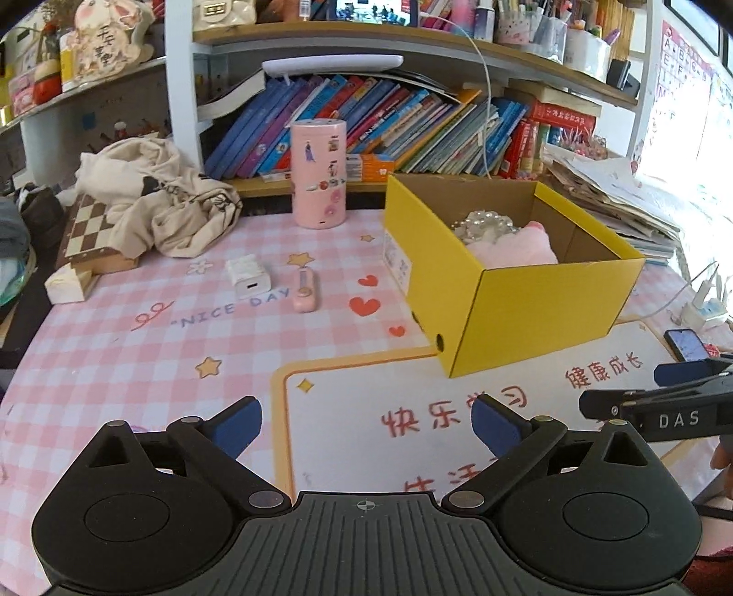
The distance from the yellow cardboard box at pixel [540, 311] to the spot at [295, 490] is 24.9 centimetres.
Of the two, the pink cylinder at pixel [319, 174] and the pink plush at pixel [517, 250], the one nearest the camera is the pink plush.
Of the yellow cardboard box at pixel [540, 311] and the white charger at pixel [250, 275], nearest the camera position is the yellow cardboard box.
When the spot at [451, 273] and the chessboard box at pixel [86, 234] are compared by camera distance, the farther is the chessboard box at pixel [86, 234].
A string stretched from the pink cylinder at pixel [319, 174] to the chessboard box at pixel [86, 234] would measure 37.6 centimetres.
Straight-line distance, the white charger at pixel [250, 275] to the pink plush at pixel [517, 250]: 28.2 centimetres.
